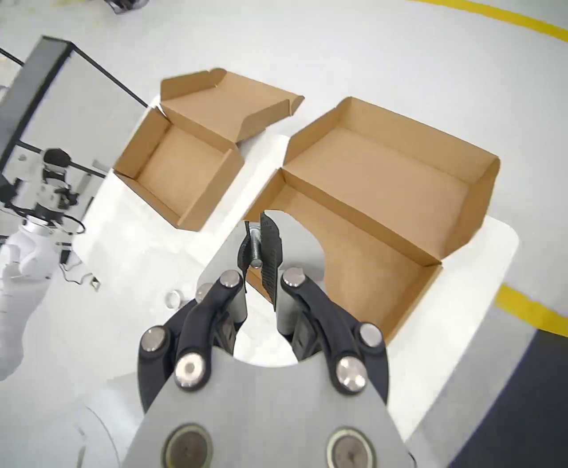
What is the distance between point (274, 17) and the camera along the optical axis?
1493 millimetres

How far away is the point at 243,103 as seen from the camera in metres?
0.595

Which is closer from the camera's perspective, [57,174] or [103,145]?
[57,174]

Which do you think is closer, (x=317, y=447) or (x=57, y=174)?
(x=317, y=447)

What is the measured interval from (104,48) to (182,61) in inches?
53.22

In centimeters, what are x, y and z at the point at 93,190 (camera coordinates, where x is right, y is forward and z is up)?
(-75.9, 89.8, 15.4)

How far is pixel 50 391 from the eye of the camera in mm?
1570

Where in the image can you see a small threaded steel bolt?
(254,251)

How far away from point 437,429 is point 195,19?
127.69 inches

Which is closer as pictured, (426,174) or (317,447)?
(317,447)

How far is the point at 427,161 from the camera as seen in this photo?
1.351 feet

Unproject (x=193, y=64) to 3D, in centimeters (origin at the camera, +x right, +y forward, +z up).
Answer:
(-63.7, 168.8, 132.1)

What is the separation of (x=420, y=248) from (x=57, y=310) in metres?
2.500

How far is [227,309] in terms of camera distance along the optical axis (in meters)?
0.080

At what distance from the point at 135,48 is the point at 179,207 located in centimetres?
252.1

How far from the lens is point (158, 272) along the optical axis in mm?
550

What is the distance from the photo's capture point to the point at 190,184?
56.8 centimetres

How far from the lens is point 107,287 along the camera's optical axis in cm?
60.0
